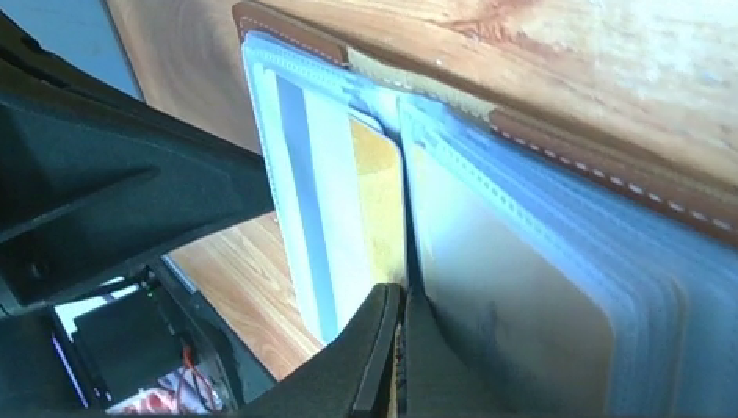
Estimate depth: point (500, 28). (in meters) 0.101 m
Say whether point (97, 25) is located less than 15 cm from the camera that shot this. No
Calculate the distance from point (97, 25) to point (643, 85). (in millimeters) 291 mm
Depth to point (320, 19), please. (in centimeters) 14.9 cm
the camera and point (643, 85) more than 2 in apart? Yes
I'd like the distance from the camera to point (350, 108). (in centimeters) 13.8 cm
